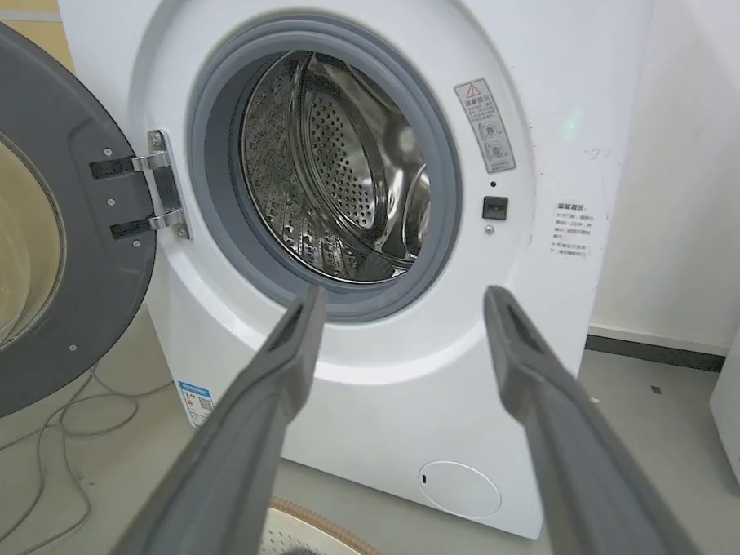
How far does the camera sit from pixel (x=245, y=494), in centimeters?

Estimated at 6.7 cm.

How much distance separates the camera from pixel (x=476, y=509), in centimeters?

It's about 53.6 cm away.

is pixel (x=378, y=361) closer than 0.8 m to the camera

Yep.

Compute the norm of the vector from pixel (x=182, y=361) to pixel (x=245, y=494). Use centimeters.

66.6 cm

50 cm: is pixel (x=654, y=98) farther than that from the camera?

Yep.

